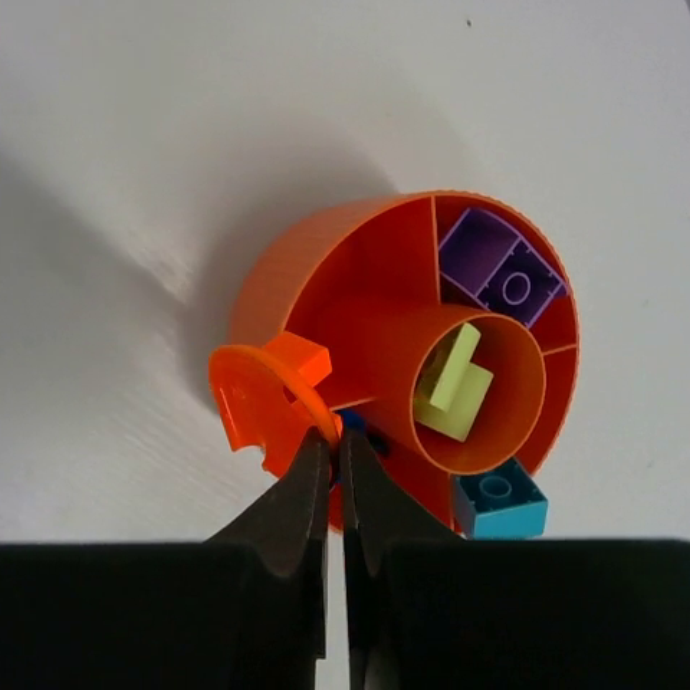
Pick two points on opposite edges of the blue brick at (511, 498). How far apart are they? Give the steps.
Actual span ~ 3.6 cm
Endpoints: (454, 498), (545, 498)
Span in pixels = 545 - 454 = 91 px
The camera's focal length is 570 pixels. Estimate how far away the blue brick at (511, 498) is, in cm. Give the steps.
Depth = focal length * actual span / span in pixels = 570 * 3.6 / 91 = 22.5 cm
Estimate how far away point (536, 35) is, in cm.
32.5
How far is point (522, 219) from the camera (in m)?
0.23
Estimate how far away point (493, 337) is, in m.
0.23
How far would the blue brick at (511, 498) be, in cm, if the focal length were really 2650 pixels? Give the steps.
Depth = focal length * actual span / span in pixels = 2650 * 3.6 / 91 = 104.8 cm
